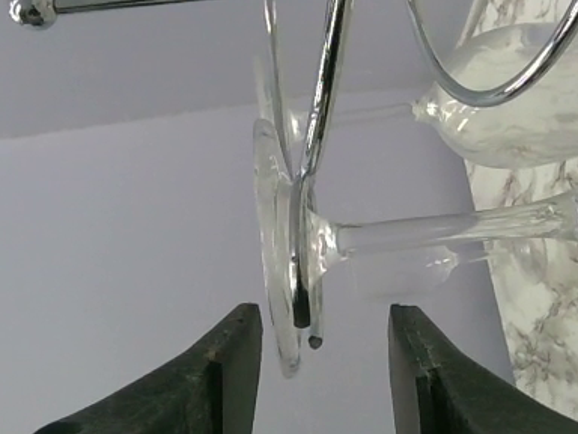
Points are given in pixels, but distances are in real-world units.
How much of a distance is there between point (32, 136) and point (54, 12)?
0.679m

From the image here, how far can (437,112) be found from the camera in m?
0.284

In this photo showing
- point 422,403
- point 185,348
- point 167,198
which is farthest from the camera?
point 167,198

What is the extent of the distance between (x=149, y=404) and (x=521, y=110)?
0.226m

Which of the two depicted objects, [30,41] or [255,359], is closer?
[255,359]

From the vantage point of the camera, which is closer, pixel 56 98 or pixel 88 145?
pixel 56 98

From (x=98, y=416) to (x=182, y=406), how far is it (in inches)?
0.44

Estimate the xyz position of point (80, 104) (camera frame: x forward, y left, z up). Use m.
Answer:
(0.768, 0.256, 0.138)

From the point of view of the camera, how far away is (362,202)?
75.8cm

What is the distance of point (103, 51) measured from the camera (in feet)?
2.229

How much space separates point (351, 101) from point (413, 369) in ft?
2.415

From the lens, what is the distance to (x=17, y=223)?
30.23 inches

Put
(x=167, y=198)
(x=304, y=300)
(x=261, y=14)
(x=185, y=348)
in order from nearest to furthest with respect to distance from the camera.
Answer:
(x=304, y=300), (x=261, y=14), (x=185, y=348), (x=167, y=198)

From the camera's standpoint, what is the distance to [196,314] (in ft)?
2.356

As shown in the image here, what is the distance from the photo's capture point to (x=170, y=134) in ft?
2.629

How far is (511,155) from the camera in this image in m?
0.283

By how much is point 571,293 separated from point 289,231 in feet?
1.406

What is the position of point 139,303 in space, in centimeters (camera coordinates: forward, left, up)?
(72.6, 17.7, -10.4)

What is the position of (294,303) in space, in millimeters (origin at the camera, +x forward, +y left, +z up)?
(130, -1, -19)

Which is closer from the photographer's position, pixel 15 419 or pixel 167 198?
pixel 15 419

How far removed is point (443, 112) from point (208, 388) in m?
0.221

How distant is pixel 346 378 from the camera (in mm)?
683

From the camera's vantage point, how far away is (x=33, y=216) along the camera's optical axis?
2.526ft
